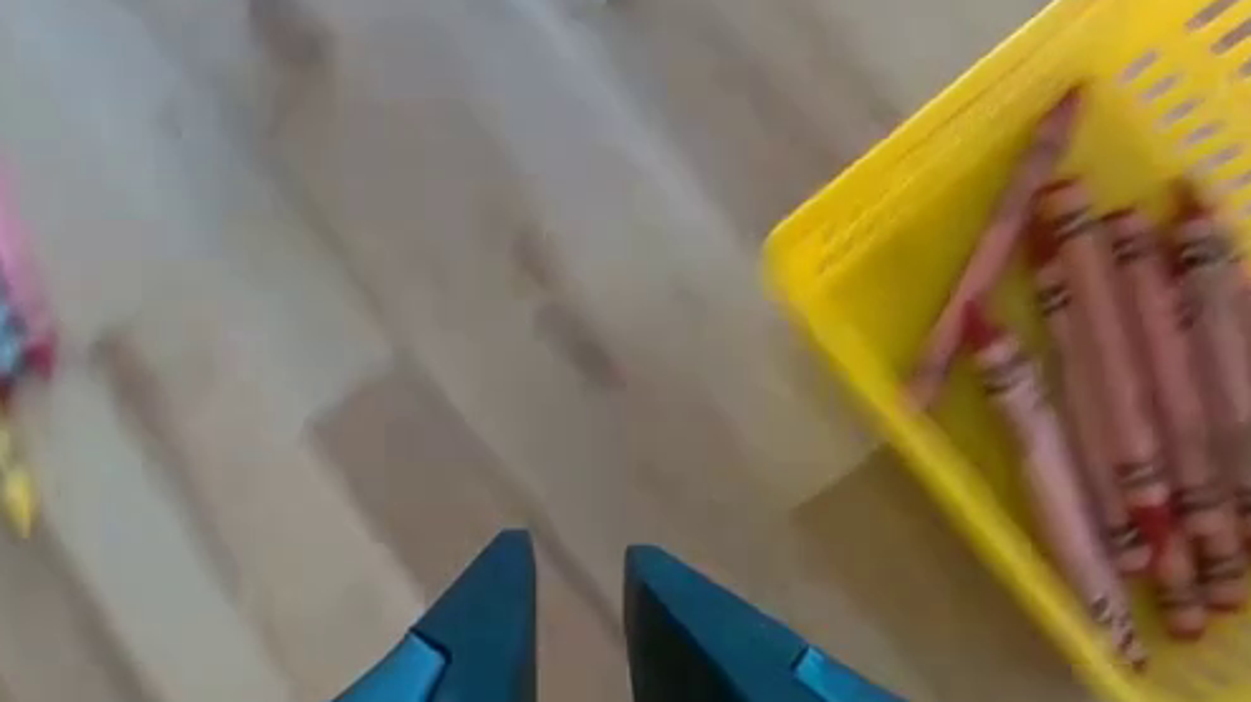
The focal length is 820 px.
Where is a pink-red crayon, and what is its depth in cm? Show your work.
Pixel: (1014, 385)
Opposite edges: (980, 306), (1123, 657)
Size in the image = √((1123 − 980)² + (657 − 306)²) = 379 px
Real size ≈ 9.2 cm
Depth = focal length × real size ÷ size in the image = 820 × 9.2 ÷ 379 = 19.9 cm
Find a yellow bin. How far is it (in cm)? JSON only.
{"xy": [1189, 49], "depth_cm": 17.5}
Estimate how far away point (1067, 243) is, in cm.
19.6
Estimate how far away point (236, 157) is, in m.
0.246
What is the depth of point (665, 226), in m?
0.225
